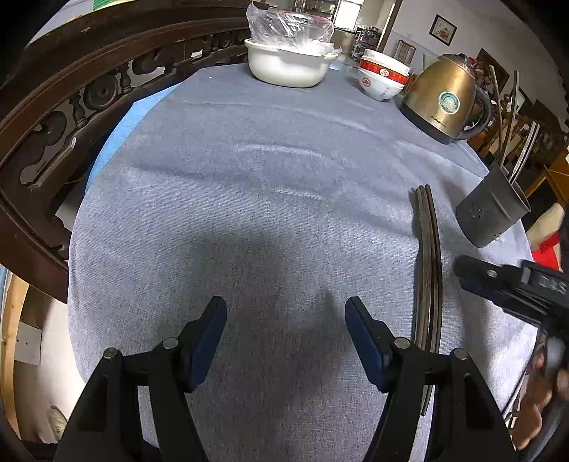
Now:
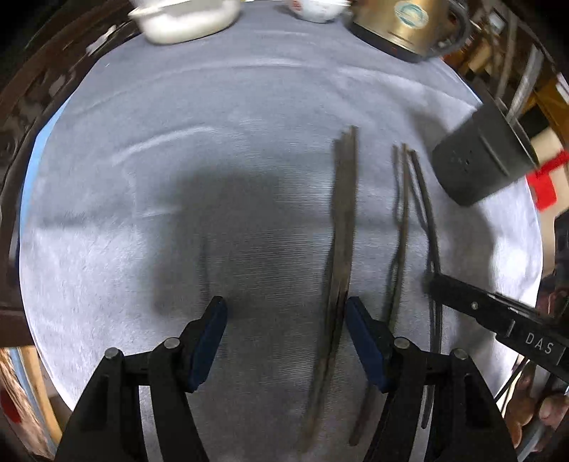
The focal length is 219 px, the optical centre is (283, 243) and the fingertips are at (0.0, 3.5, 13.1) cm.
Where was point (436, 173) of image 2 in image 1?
[458, 221]
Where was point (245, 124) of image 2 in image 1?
[344, 162]
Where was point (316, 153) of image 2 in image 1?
[390, 192]
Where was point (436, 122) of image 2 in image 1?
[459, 189]
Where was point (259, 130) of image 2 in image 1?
[353, 168]
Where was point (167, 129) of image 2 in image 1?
[285, 144]
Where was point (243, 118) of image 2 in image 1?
[341, 158]
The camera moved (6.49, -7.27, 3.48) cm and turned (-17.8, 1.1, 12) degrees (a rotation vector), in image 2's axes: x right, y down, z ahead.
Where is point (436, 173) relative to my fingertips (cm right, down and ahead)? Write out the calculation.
Match in image 1: (458, 221)
Lens distortion: too large to triangulate
Depth by eye: about 15.3 cm
Right of the camera: about 13.7 cm
Down from the camera: about -6.3 cm
From the fingertips = (right, down, depth) - fingertips = (13.7, -6.3, 15.3) - (0.0, 3.5, 13.1) = (13.7, -9.8, 2.2) cm
Between the fingers? no
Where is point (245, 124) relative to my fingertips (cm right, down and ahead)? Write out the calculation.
Match in image 1: (344, 162)
Lens distortion: too large to triangulate
Depth by eye: about 14.9 cm
Right of the camera: about -2.9 cm
Down from the camera: about -9.2 cm
From the fingertips = (right, down, depth) - fingertips = (-2.9, -9.2, 14.9) - (0.0, 3.5, 13.1) = (-2.9, -12.7, 1.8) cm
Between the fingers? no
